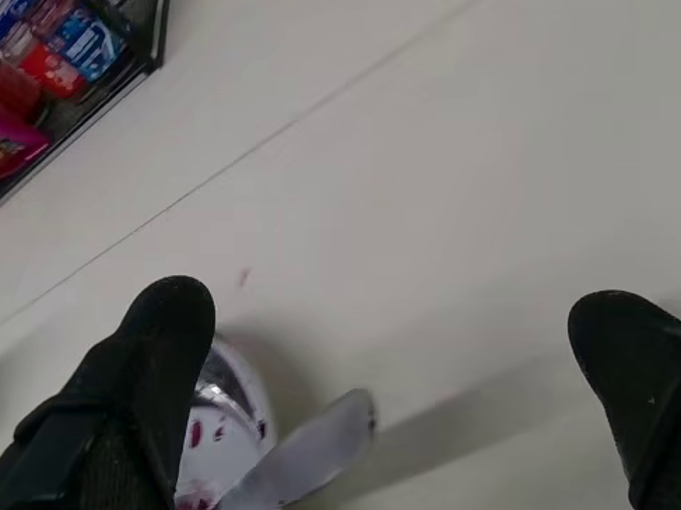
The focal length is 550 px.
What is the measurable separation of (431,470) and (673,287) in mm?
69

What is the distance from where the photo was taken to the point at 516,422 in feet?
0.405

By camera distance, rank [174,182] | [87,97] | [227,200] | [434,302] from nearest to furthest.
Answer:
1. [434,302]
2. [227,200]
3. [174,182]
4. [87,97]

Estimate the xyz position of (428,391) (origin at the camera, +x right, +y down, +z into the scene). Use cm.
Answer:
(2.3, 3.5, 14.1)

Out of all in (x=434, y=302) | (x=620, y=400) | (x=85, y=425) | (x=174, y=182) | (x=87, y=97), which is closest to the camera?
(x=85, y=425)

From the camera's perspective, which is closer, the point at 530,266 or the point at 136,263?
the point at 530,266

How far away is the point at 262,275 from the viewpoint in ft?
0.683

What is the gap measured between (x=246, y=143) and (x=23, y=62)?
28.0 centimetres

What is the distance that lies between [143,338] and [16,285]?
0.337 m

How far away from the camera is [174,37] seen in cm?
41.3

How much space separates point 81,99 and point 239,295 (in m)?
0.344

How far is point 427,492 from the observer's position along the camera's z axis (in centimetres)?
12.7

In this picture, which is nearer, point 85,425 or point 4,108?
point 85,425

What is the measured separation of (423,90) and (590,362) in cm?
14.3

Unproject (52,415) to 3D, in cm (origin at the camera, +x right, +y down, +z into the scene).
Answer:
(-3.4, 1.9, 6.4)

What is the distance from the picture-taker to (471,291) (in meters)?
0.149

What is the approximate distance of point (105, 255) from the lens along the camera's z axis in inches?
11.89

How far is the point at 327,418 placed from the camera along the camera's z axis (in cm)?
10.9

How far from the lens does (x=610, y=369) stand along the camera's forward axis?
0.087 m

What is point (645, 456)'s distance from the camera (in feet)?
0.246

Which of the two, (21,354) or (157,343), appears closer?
(157,343)

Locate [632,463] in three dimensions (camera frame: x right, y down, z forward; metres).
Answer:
(0.043, 0.031, 0.079)

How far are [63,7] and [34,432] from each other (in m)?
0.402
